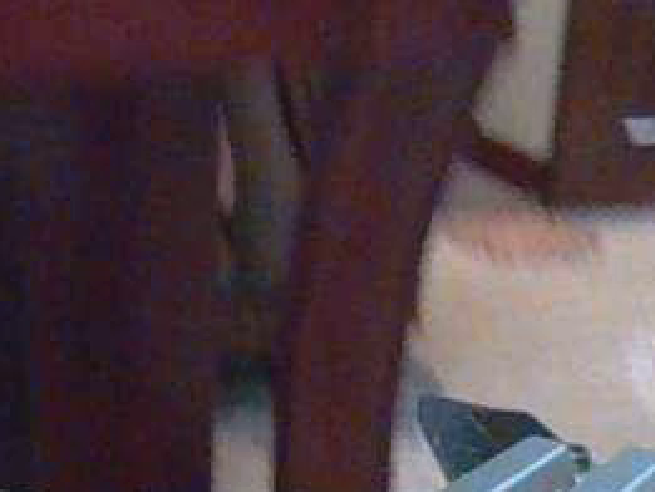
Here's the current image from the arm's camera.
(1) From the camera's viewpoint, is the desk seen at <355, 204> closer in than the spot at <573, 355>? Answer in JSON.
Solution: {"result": true}
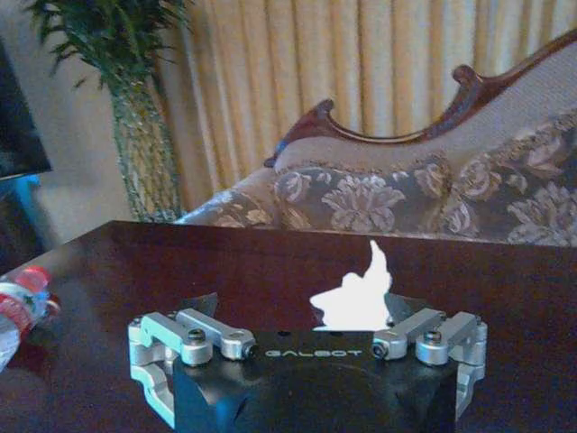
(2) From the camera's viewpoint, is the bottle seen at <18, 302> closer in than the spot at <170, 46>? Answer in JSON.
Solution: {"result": true}
